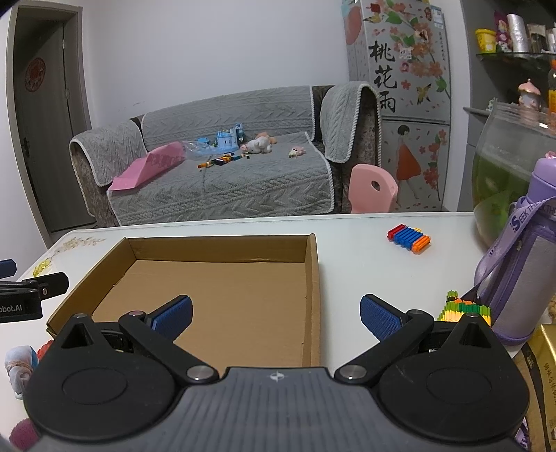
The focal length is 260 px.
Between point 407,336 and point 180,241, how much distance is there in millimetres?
372

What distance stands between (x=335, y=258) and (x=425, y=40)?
132.6 centimetres

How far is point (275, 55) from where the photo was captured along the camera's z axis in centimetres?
138.6

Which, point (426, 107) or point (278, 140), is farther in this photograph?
point (278, 140)

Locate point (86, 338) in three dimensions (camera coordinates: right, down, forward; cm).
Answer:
(-6.6, 3.5, 6.8)

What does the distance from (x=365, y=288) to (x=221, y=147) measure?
130.7 cm

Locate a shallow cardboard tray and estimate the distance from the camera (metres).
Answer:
(315, 278), 0.274 metres

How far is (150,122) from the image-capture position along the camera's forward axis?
1.515 meters

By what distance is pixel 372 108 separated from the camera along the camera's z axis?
0.923 metres

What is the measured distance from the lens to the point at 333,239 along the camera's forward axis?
0.433 meters

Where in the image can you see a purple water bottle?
(521,271)

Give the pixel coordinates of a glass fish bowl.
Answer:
(500, 167)

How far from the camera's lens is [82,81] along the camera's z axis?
1.359 m

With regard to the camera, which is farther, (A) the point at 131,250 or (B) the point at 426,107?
(B) the point at 426,107

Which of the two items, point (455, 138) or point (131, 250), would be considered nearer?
point (131, 250)

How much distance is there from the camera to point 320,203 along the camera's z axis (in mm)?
1127

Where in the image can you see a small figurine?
(21, 365)

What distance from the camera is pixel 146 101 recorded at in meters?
1.542

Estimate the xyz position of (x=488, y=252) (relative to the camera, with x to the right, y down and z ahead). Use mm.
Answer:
(284, 20, 259)

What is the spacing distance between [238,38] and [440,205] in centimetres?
167.0

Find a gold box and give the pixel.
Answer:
(542, 376)

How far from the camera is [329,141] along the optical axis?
3.374 feet
